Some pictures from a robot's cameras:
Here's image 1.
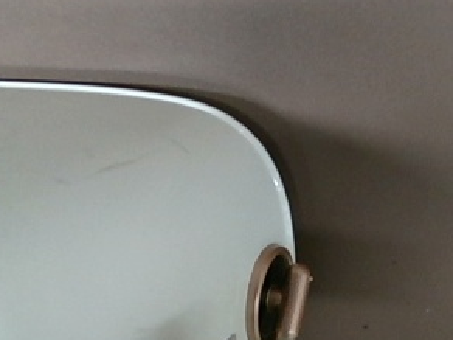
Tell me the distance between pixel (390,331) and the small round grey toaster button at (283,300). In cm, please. 6.5 cm.
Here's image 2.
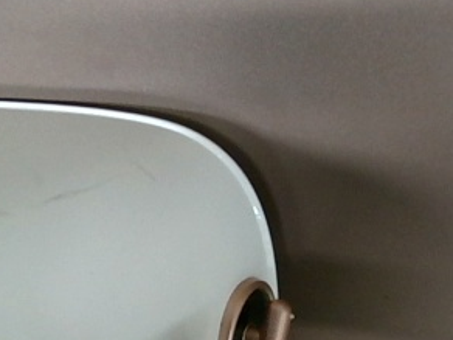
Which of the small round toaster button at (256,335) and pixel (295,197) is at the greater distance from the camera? Pixel (295,197).
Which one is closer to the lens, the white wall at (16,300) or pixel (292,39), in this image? The white wall at (16,300).
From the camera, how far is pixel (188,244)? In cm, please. 17.7 cm.
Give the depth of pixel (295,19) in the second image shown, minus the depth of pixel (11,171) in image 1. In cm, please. 3.6 cm.
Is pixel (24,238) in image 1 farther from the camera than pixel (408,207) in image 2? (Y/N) N.
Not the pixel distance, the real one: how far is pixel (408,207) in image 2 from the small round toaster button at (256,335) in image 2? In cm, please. 7.0 cm.
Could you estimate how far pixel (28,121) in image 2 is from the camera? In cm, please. 22.4 cm.
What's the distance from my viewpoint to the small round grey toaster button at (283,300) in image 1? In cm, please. 21.7 cm.
